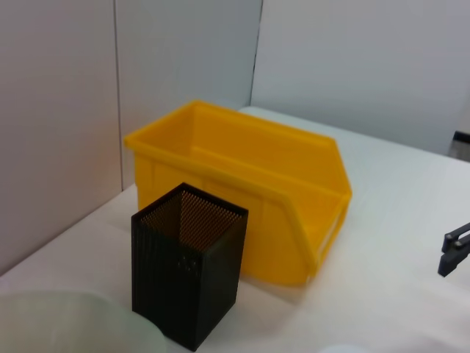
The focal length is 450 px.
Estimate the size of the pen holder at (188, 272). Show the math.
Real span ~ 13.4 cm
Edge pixels: (171, 339), (194, 188)
Apparent span = sqrt((194 - 171)**2 + (339 - 188)**2) = 153 px
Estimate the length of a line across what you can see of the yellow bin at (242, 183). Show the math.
Real span ~ 24.4 cm
Edge pixels: (134, 158), (341, 225)
Apparent span = sqrt((341 - 134)**2 + (225 - 158)**2) = 218 px
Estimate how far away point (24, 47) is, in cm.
39.3
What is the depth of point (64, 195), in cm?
49.6
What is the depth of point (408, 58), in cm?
81.6
